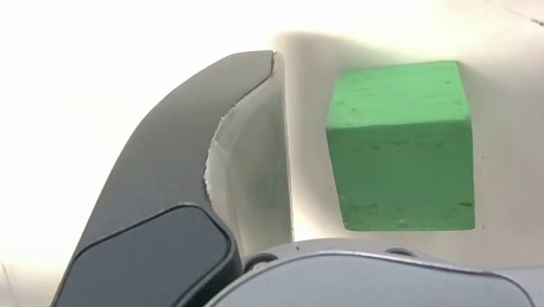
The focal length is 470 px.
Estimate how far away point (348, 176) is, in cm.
13.5
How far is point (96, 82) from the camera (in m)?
0.20
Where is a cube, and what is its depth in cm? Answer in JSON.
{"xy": [402, 144], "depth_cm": 12.7}
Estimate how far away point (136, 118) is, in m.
0.20
